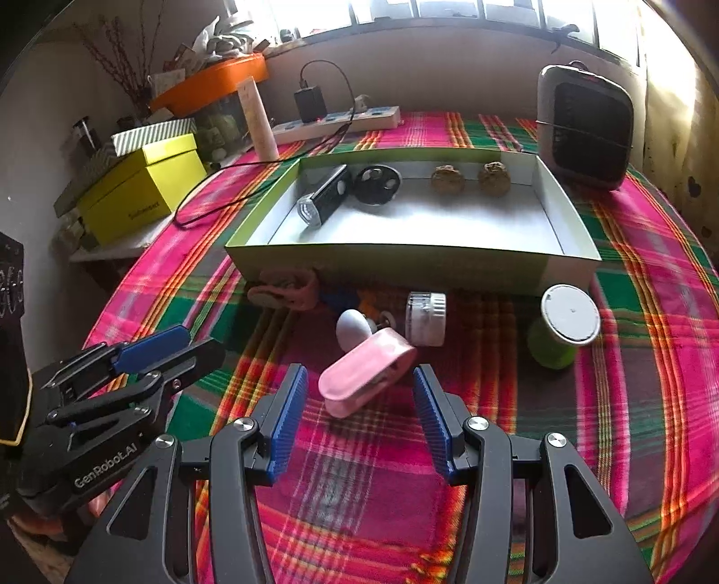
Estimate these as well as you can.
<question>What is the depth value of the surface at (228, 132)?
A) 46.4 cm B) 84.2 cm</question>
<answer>A) 46.4 cm</answer>
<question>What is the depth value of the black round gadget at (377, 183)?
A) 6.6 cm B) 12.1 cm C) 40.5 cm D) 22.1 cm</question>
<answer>D) 22.1 cm</answer>
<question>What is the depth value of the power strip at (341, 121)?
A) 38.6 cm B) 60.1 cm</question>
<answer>A) 38.6 cm</answer>
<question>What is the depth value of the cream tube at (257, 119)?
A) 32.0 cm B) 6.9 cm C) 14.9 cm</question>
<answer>A) 32.0 cm</answer>
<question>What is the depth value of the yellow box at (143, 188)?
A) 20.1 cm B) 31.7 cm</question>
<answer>B) 31.7 cm</answer>
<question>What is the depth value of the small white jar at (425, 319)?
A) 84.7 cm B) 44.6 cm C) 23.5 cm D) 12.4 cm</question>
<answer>D) 12.4 cm</answer>
